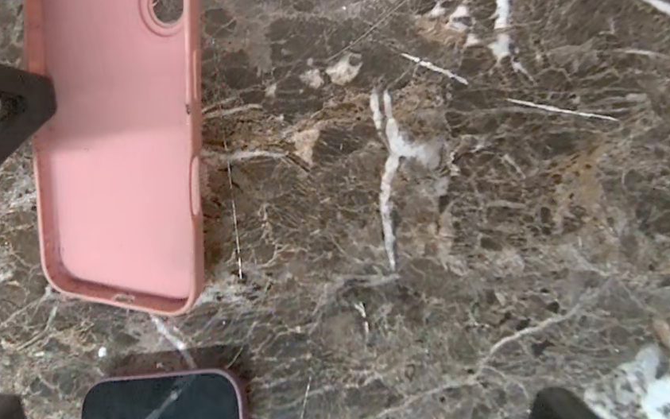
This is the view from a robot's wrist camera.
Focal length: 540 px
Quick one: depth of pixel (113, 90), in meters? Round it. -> Maybe 0.20 meters.
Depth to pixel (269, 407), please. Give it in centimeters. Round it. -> Roughly 23 centimeters from the viewpoint.
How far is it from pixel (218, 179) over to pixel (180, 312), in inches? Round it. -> Roughly 2 inches.
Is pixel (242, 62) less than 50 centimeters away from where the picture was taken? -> yes
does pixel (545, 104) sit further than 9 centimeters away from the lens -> yes
